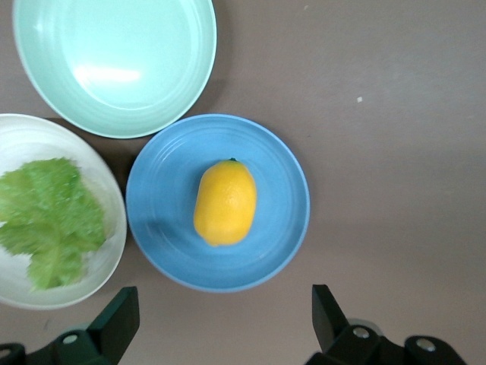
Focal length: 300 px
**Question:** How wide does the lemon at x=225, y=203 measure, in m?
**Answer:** Somewhere near 0.060 m.

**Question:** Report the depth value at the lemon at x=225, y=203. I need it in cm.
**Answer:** It's roughly 28.0 cm from the lens.

